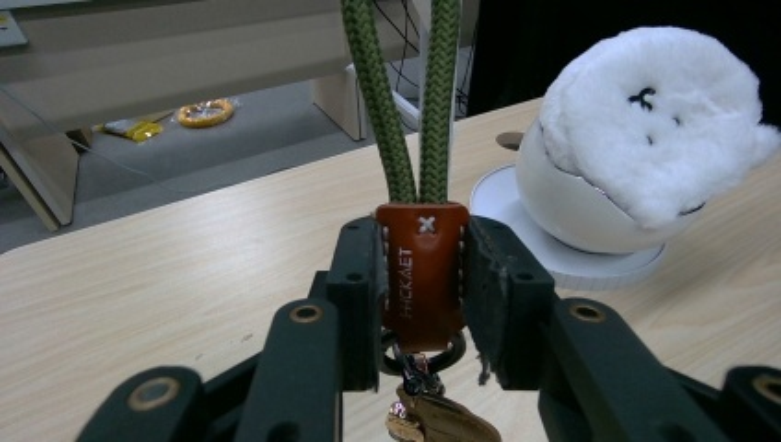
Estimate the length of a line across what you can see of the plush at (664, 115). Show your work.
Actual size ≈ 14.5 cm
Endpoints: (568, 171), (748, 67)
Apparent size = √((748 − 568)² + (171 − 67)²) = 208 px
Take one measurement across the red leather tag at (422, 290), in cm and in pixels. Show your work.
Actual size ≈ 3.6 cm
Endpoints: (422, 205), (422, 350)
Apparent size = 350 − 205 = 145 px
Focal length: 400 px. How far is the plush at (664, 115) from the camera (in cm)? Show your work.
Depth = focal length × actual size / apparent size = 400 × 14.5 / 208 = 27.9 cm
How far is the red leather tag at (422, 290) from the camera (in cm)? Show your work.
Depth = focal length × actual size / apparent size = 400 × 3.6 / 145 = 9.9 cm
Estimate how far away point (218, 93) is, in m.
1.392
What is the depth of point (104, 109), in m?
1.260
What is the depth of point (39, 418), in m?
0.239
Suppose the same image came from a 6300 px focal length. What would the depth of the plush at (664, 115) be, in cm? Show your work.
Depth = focal length × actual size / apparent size = 6300 × 14.5 / 208 = 439.2 cm
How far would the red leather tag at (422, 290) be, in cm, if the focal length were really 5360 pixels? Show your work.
Depth = focal length × actual size / apparent size = 5360 × 3.6 / 145 = 133.1 cm
